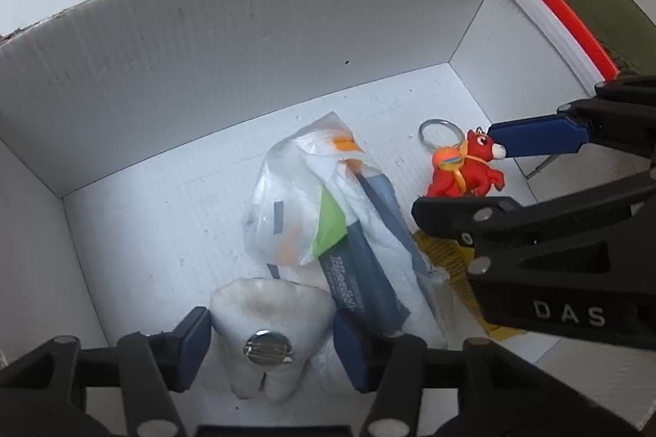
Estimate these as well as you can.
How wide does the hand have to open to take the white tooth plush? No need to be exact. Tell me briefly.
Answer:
Around 4 cm across.
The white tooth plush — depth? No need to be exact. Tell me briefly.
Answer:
Approximately 15 cm.
